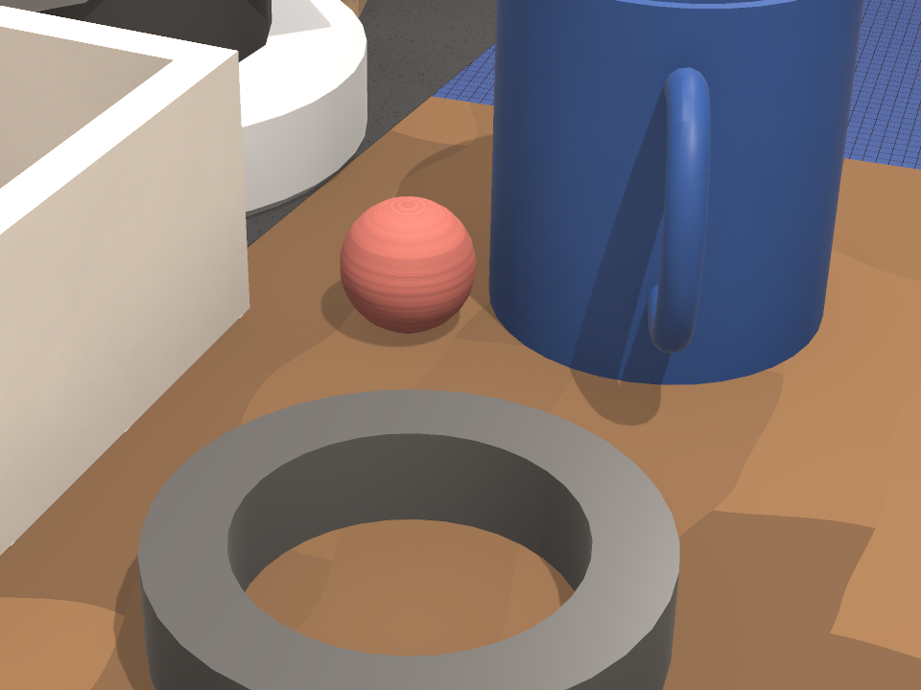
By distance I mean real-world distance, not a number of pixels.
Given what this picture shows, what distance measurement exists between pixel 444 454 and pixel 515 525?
0.90 inches

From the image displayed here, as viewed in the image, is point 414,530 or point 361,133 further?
point 361,133

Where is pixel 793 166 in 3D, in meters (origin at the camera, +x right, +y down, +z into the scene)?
(0.081, -0.044, 0.491)

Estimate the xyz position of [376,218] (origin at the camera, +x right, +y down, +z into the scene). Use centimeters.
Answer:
(-2.2, -3.3, 51.7)

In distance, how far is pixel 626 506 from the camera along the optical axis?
42.9cm

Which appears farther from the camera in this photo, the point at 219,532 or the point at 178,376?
the point at 178,376

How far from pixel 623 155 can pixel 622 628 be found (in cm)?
13.4

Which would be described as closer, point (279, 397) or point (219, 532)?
point (219, 532)

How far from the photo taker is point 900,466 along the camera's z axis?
485 mm

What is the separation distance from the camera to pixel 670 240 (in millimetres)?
452

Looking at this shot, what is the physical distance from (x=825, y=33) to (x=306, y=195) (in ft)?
0.600

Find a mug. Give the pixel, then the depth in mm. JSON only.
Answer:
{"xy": [609, 180], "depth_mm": 487}

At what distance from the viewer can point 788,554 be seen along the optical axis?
0.455 meters

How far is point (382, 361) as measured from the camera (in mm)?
521

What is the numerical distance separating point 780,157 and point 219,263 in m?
0.146

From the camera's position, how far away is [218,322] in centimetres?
52.7

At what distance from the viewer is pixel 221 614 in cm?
39.6

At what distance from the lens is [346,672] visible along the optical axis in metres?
0.382
